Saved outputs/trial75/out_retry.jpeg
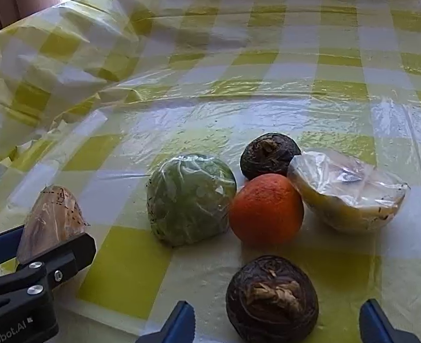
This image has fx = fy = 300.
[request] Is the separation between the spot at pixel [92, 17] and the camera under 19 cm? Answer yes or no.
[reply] no
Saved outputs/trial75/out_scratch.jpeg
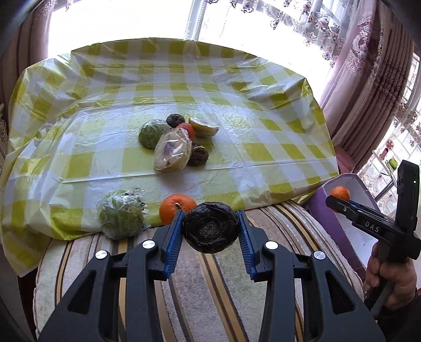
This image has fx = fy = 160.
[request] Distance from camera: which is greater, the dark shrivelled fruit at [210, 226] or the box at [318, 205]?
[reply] the box
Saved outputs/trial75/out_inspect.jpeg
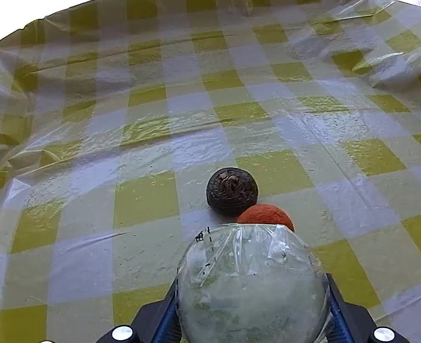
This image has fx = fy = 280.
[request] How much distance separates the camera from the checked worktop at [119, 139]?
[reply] around 31.1 cm
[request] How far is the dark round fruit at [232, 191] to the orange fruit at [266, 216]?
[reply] around 4.3 cm
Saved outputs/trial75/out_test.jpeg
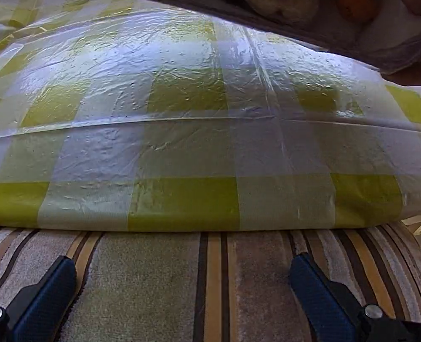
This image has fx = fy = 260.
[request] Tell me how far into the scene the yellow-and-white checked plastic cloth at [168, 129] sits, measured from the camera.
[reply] around 16.4 cm
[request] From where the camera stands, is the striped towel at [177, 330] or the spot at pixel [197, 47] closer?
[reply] the striped towel at [177, 330]
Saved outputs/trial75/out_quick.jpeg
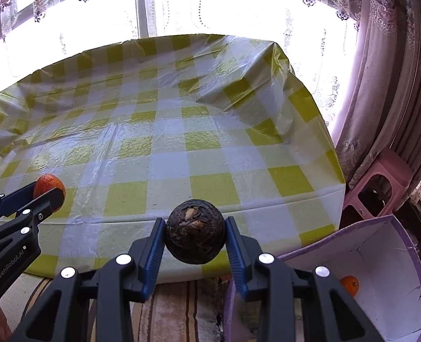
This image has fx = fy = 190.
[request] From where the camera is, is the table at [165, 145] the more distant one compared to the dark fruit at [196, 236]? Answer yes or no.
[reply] yes
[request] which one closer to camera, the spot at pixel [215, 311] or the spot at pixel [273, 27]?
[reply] the spot at pixel [215, 311]
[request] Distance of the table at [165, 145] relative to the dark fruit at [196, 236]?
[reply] around 23.1 cm
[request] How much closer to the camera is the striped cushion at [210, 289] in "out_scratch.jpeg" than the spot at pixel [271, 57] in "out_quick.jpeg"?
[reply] 19.5 cm
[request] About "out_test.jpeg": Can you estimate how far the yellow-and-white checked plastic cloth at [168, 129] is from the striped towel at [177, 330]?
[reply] around 11.9 cm
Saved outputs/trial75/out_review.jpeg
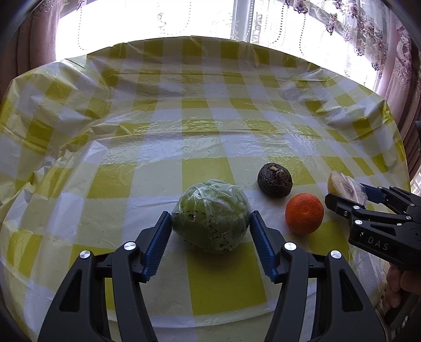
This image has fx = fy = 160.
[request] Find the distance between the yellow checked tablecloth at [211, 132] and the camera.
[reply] around 24.7 cm
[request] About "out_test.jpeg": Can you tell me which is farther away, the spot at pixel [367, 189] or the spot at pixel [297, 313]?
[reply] the spot at pixel [367, 189]
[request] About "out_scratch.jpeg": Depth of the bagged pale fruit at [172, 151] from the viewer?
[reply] around 21.3 cm
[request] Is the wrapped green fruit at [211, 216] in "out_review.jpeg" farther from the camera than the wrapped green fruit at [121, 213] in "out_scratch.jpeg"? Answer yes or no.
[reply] no
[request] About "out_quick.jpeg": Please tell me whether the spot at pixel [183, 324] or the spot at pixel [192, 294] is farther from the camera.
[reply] the spot at pixel [192, 294]
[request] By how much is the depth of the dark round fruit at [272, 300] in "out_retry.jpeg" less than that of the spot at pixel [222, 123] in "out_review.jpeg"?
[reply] 16.6 cm
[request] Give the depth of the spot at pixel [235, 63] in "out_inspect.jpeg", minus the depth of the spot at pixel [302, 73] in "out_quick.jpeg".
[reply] -28.4 cm
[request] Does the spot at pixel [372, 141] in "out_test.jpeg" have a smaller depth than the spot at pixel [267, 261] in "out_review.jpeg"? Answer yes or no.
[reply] no
